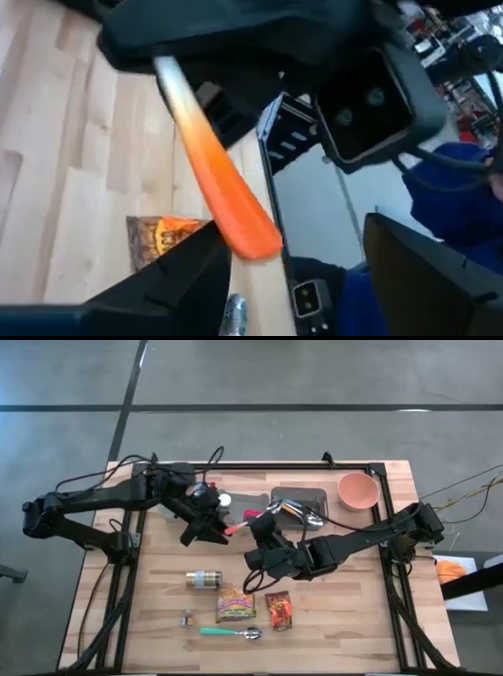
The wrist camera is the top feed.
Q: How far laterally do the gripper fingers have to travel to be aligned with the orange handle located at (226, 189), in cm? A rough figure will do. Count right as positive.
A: -2
